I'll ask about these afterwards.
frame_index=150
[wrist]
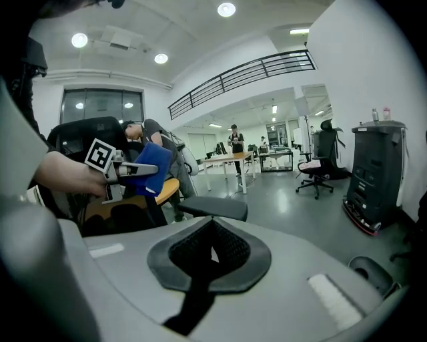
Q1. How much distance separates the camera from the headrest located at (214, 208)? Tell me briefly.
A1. 0.27 metres or so.

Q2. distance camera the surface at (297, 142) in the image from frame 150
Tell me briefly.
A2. About 4.62 metres from the camera.

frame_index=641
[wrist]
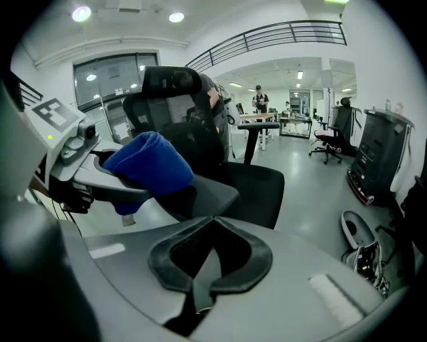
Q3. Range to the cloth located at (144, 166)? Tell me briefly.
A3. Close to 0.10 metres.

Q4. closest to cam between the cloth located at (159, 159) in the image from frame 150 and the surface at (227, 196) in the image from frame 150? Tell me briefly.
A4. The cloth located at (159, 159) in the image from frame 150 is nearer.

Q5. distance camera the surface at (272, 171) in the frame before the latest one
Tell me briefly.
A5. Estimated at 2.91 metres.

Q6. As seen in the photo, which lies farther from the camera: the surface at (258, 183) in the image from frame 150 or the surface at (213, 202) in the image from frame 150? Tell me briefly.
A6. The farther one is the surface at (258, 183) in the image from frame 150.

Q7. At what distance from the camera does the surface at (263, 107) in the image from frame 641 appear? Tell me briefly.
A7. Looks like 2.52 metres.

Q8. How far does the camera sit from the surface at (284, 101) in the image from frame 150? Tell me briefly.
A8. Somewhere near 3.15 metres.

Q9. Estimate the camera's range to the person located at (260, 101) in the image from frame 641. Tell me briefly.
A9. 2.46 metres or so.

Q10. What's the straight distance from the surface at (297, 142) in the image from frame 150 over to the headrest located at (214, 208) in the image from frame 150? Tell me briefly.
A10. I get 6.54 metres.

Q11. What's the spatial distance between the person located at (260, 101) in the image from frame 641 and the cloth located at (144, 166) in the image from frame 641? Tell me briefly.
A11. roughly 3.34 metres

